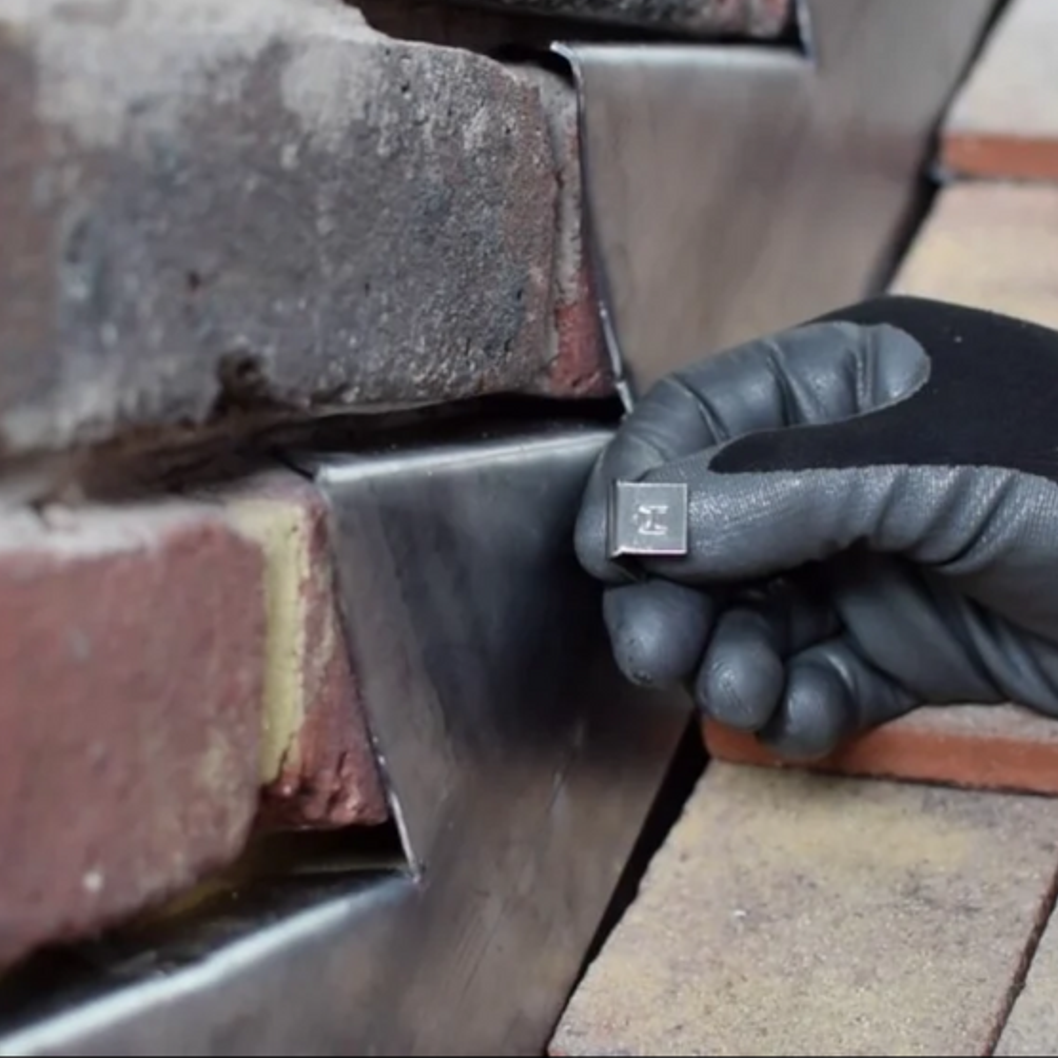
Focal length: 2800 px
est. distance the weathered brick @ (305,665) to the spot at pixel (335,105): 97 mm
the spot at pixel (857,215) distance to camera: 711 mm
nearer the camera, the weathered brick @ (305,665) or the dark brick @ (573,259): the weathered brick
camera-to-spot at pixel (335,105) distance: 484 mm
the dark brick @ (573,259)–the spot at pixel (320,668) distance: 126 mm
